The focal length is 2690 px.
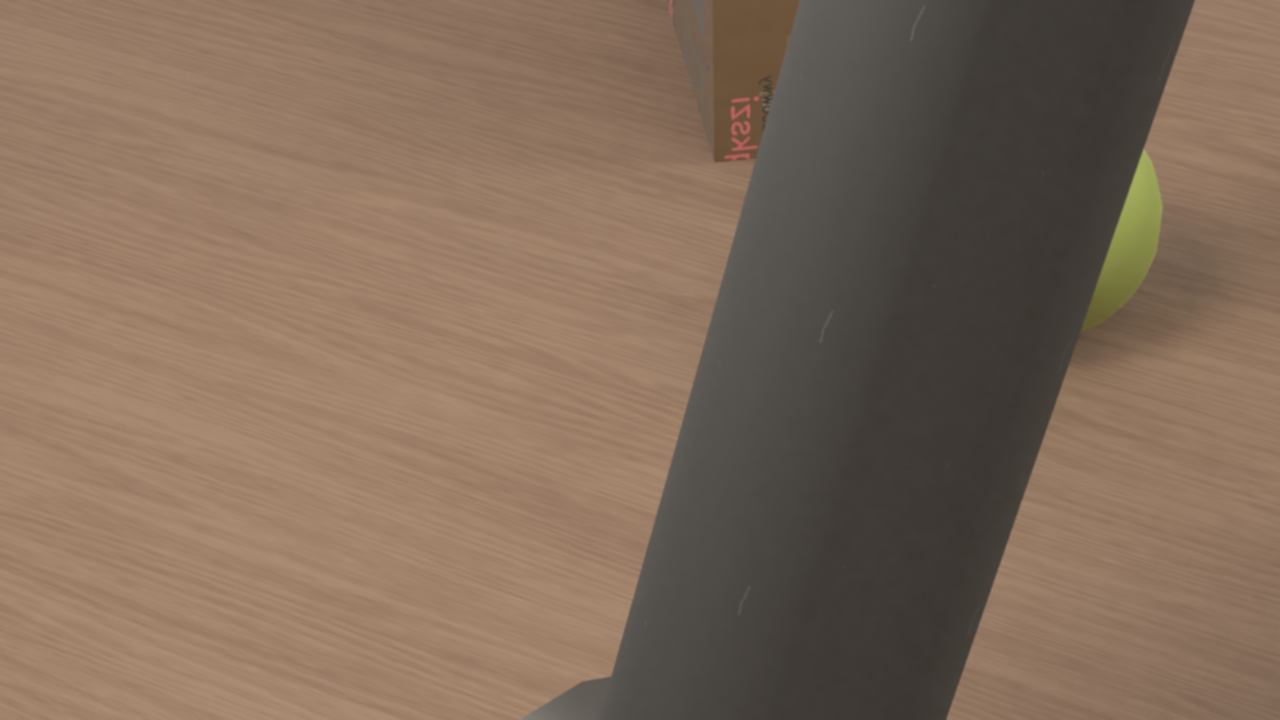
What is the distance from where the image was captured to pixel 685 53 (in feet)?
3.281

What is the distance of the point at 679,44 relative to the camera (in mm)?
1015

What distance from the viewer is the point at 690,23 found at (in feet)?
3.203

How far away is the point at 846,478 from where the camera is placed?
0.427 meters

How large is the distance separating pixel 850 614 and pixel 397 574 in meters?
0.370

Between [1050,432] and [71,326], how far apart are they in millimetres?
321

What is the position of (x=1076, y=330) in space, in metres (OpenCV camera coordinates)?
(0.070, -0.005, 0.432)

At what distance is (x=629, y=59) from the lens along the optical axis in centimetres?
100.9

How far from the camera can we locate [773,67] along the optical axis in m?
0.932

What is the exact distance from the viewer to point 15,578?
0.795 m

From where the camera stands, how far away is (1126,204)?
0.827m

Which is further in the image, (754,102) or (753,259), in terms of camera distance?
(754,102)

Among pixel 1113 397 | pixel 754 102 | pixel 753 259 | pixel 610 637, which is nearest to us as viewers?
pixel 753 259

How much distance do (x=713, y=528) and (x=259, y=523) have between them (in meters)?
0.389

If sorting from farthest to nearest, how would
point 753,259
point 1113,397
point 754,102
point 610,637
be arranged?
point 754,102, point 1113,397, point 610,637, point 753,259

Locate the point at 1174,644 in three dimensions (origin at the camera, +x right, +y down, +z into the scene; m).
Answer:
(0.151, 0.080, 0.761)

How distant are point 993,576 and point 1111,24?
0.336 feet

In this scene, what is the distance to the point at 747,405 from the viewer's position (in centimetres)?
43.4

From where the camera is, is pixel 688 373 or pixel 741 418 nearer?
pixel 741 418

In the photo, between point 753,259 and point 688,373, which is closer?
point 753,259

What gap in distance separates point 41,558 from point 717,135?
0.941 feet

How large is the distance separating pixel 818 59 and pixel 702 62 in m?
0.545

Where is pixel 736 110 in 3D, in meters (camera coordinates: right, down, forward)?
(0.034, -0.087, 0.941)
